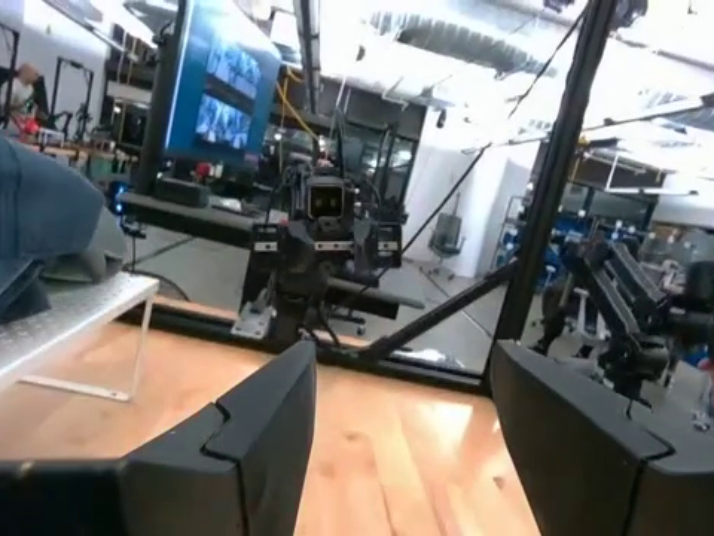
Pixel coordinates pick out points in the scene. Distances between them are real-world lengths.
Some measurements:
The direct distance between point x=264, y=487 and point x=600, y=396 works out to 5.4 cm.
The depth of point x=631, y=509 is 6.0 cm.
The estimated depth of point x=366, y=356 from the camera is 81.1 cm.
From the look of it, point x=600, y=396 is 7.6 cm from the camera.
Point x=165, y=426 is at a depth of 49.8 cm.
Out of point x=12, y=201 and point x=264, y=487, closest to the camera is point x=264, y=487.
